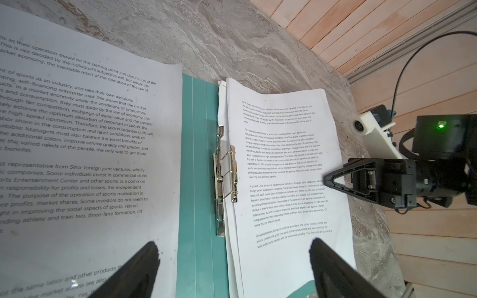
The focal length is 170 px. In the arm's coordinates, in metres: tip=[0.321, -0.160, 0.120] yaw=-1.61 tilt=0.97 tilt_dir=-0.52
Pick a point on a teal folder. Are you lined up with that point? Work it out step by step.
Teal folder: pixel (202, 276)
Spot straight below the gripper: (175, 236)
Gap right in the picture ≈ 0.036 m
Gap up in the picture ≈ -0.040 m
Picture right, in the arm's axes = (cos(yaw), sin(yaw)) = (cos(-1.61), sin(-1.61)) = (-0.039, -0.999)
Picture up, in the arm's axes = (-sin(yaw), cos(yaw)) = (0.999, -0.039)
Move = gap right * picture right + gap up * picture up = 0.036 * (-0.039, -0.999) + (-0.040) * (0.999, -0.039) = (-0.041, -0.034) m
Target = tip + move = (0.321, -0.160) + (-0.041, -0.034) = (0.280, -0.194) m
Distance to move = sqrt((-0.041)^2 + (-0.034)^2) = 0.053 m
Lined up (within 0.02 m)? 0.053 >= 0.02, so no
